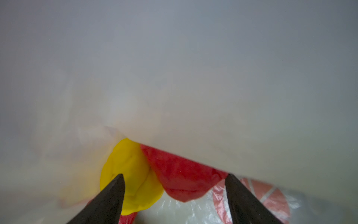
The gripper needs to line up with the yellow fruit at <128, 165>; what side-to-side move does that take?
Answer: 4.1 centimetres left
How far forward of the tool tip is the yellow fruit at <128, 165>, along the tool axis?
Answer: 1.8 centimetres
